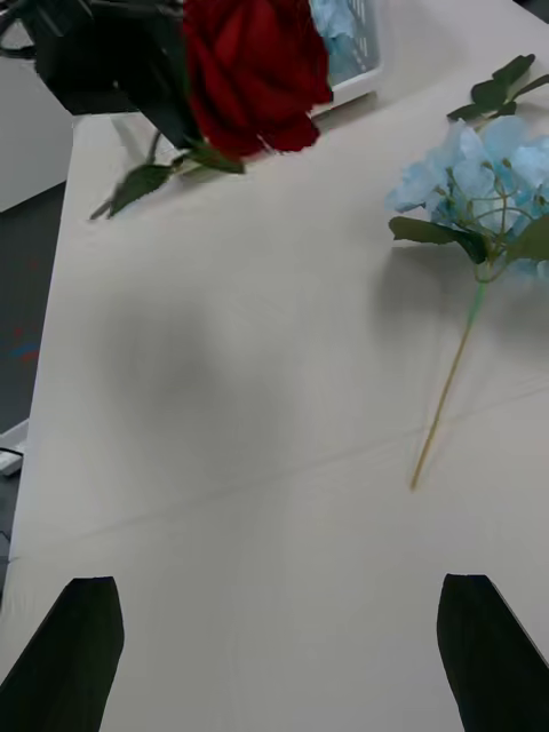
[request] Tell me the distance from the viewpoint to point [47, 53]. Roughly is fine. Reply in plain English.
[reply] It's 26 cm away.
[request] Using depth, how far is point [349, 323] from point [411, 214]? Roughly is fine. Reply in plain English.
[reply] About 14 cm, straight-line.
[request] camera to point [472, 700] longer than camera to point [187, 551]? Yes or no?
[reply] no
